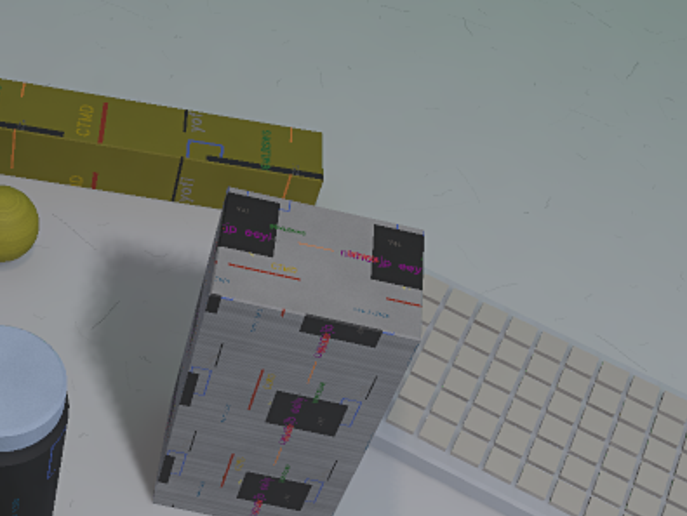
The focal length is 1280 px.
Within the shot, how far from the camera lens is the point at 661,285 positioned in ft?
2.74

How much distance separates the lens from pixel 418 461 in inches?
26.90

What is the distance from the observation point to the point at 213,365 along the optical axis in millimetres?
548

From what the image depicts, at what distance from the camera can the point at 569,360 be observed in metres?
0.75
